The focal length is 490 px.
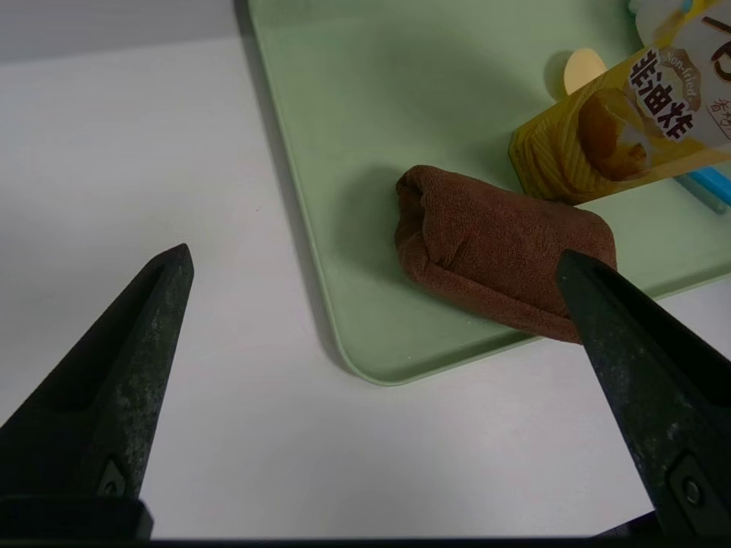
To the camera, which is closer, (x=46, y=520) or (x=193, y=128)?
(x=46, y=520)

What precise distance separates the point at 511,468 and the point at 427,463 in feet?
0.191

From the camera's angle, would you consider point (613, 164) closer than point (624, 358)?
No

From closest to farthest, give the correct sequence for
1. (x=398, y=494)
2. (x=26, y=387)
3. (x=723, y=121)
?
(x=723, y=121), (x=26, y=387), (x=398, y=494)

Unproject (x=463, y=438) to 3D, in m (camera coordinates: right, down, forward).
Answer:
(0.061, 0.103, 0.313)

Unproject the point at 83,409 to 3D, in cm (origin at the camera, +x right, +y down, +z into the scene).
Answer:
(-4.3, 2.1, 7.1)

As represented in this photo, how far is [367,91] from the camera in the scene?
31.0 cm

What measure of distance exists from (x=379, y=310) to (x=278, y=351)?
66 mm

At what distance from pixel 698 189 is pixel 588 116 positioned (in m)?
0.174

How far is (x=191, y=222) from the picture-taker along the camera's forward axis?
0.276 meters

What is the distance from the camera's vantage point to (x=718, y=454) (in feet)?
0.244

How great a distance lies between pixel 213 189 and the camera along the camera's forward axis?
0.922 feet

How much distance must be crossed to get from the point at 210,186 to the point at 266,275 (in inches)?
2.41

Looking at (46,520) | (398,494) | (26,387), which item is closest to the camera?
(46,520)

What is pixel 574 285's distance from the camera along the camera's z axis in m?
0.119

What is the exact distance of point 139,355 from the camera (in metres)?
0.086

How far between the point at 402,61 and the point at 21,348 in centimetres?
28.0

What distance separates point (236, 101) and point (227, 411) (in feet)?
0.596

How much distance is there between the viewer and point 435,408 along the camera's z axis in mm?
309

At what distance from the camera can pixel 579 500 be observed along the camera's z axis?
332 mm

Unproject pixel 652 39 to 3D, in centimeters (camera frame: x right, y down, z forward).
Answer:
(19.7, -16.2, 34.9)

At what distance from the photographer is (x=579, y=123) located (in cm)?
26.9

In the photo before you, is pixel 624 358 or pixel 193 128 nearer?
pixel 624 358
